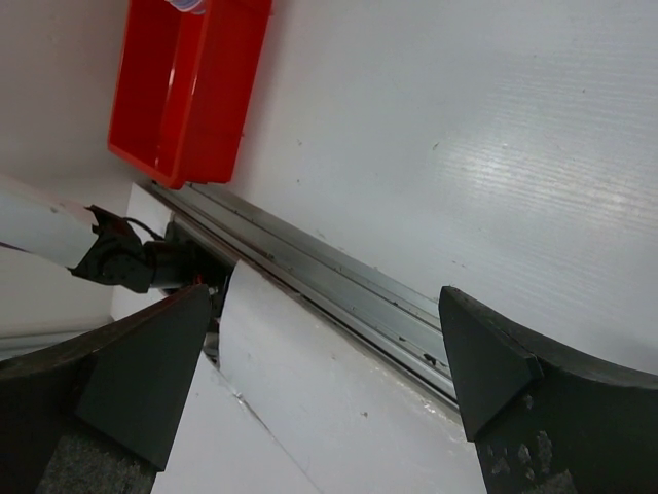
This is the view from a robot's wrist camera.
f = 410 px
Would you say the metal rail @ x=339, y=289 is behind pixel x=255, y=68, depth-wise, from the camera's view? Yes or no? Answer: no
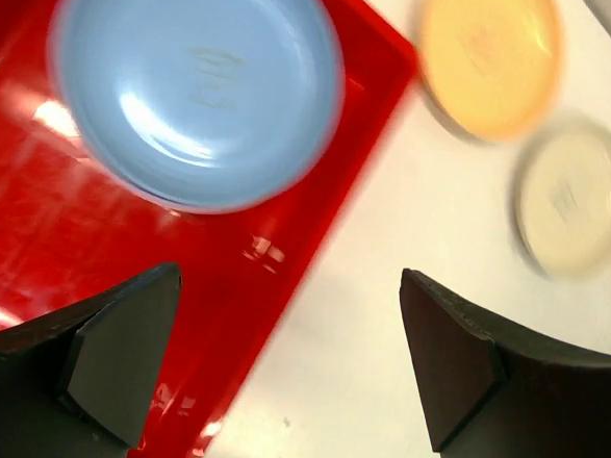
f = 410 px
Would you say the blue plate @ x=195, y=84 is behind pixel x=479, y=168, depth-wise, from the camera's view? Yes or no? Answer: no
